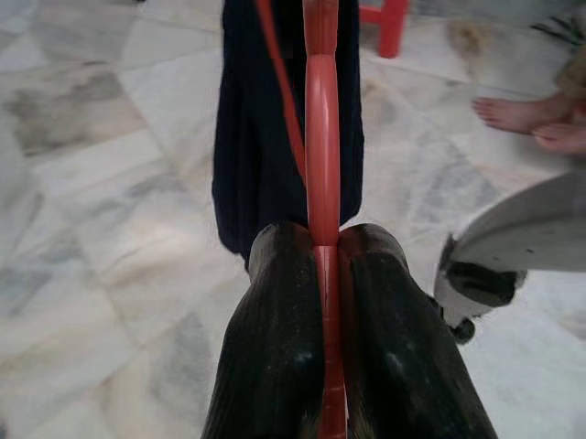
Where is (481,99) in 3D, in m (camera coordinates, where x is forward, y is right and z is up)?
(1.071, 0.524, 0.338)

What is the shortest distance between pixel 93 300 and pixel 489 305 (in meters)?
0.778

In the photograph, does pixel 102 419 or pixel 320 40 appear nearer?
pixel 320 40

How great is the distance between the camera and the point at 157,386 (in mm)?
743

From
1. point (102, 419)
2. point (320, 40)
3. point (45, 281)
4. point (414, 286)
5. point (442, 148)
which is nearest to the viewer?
point (414, 286)

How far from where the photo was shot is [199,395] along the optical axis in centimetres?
73.5

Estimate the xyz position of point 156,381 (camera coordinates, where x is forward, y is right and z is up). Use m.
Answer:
(0.747, -0.285, -0.331)

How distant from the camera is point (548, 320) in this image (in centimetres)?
80.8

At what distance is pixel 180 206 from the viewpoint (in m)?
0.900

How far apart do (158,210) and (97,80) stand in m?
0.469

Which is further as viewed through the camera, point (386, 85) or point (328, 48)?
point (386, 85)

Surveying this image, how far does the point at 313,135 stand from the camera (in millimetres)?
94

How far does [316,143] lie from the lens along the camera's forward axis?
0.305ft

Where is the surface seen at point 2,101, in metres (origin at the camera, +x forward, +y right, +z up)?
(1.032, -0.818, 0.318)

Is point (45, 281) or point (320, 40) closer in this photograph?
point (320, 40)

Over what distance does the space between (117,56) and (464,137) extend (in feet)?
3.339

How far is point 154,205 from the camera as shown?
0.902 meters

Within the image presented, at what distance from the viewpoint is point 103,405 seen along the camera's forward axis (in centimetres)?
73.3

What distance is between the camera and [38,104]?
3.363 feet

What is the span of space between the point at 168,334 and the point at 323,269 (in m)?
0.785

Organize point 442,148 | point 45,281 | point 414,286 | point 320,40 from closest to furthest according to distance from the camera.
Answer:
point 414,286
point 320,40
point 45,281
point 442,148

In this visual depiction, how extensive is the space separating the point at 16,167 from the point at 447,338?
45.85 inches

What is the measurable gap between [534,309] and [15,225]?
1211 millimetres
